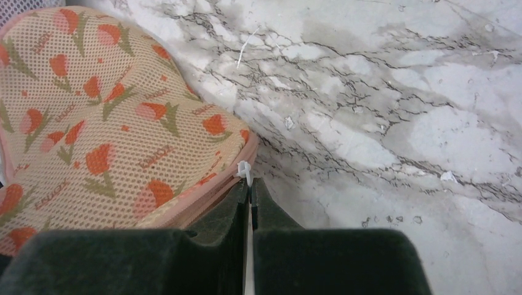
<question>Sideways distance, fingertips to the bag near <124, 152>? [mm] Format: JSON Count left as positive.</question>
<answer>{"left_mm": 77}</answer>
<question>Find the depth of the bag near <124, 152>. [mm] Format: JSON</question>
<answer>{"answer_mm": 160}</answer>
